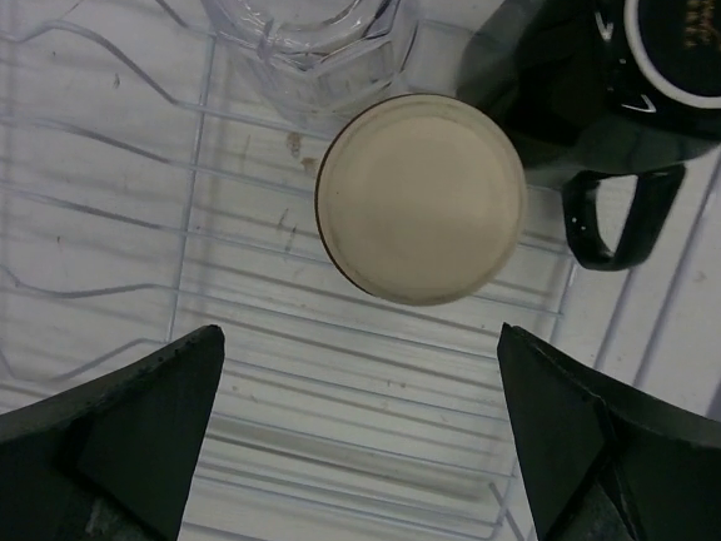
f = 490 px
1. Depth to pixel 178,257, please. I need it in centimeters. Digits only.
26.5
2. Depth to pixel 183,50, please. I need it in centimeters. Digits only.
24.2
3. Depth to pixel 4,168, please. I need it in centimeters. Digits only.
26.5
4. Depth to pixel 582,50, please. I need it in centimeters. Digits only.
12.2
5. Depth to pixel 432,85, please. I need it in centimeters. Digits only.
23.3
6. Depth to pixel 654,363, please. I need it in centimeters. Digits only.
25.2
